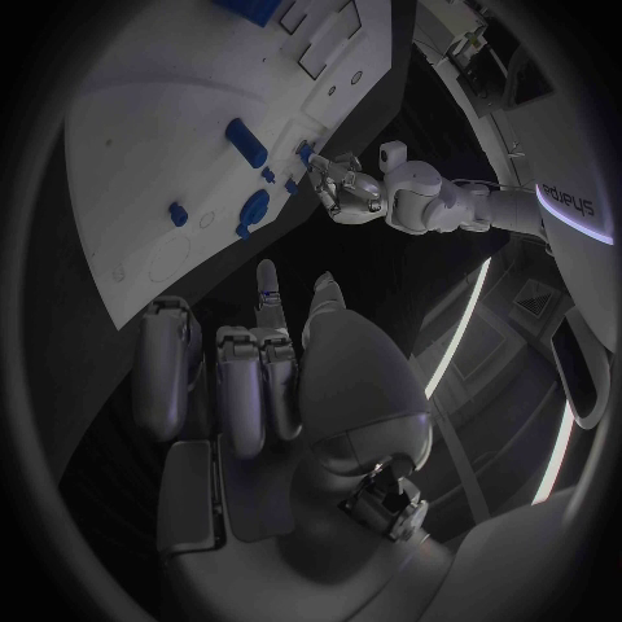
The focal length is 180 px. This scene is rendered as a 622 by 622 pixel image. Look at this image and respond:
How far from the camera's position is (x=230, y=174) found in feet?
0.506

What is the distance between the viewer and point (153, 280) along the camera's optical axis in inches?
6.48

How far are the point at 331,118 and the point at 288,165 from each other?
97mm

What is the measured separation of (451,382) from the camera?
6.282 ft

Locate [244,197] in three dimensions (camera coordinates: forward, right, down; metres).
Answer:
(0.228, -0.093, -0.135)

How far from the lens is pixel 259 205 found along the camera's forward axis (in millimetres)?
258

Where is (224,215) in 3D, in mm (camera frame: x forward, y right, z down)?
(220, -118, -110)

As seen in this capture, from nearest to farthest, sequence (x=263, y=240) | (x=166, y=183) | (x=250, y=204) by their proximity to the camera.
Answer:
(x=166, y=183), (x=250, y=204), (x=263, y=240)

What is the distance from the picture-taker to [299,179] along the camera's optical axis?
350 millimetres

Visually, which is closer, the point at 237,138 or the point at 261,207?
the point at 237,138

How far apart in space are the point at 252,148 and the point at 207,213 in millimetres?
109

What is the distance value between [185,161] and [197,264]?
0.184m

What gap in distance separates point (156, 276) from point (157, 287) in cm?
2.1

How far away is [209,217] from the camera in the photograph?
18.9 cm

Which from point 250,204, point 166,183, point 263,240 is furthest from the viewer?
point 263,240

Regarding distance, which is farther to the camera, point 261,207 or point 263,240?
point 263,240

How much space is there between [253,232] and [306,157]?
18.7 centimetres

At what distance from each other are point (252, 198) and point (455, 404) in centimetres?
287.4

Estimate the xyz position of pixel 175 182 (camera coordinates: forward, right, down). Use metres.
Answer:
(0.095, -0.099, -0.078)

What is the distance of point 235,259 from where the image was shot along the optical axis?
40.4 cm

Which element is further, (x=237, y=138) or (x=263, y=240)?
(x=263, y=240)

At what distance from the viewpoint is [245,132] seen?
10.3cm

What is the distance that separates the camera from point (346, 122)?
276 mm
